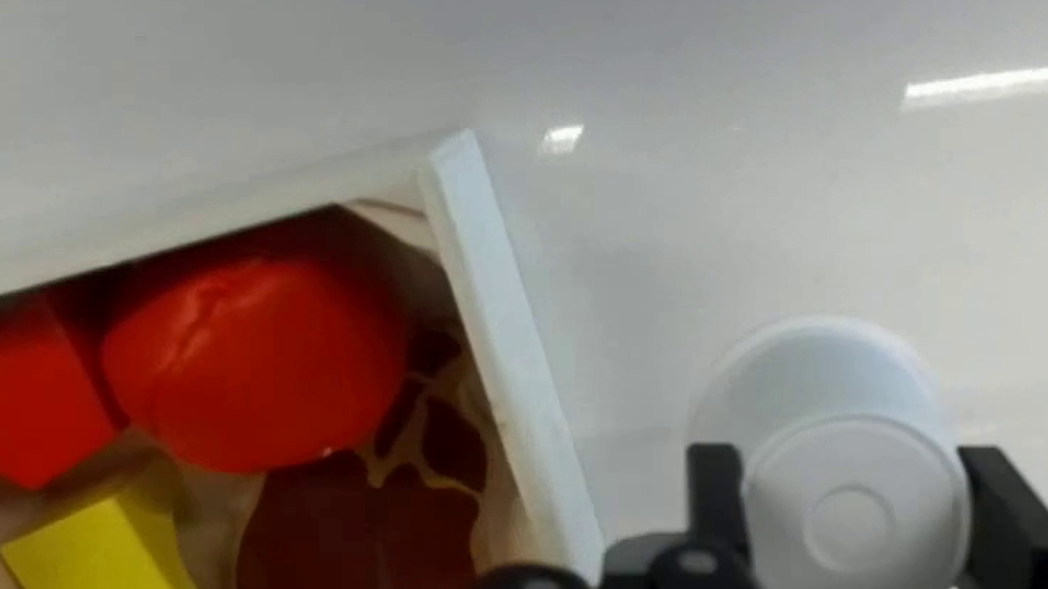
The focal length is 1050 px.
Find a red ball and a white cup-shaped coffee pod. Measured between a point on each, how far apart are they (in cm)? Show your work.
Red ball: at (260, 329), depth ≈ 20.7 cm
White cup-shaped coffee pod: at (823, 404), depth ≈ 15.4 cm
Offset in the image plane ≈ 10.2 cm
Depth offset = 20.7 − 15.4 = 5.3 cm
Total distance = √(offset in the image plane² + depth offset²) = √(10.2² + 5.3²) = 11.5 cm
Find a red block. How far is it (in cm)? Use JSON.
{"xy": [12, 404], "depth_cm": 21.2}
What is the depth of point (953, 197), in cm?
25.3
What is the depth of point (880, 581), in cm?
15.4
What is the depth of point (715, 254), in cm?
25.5
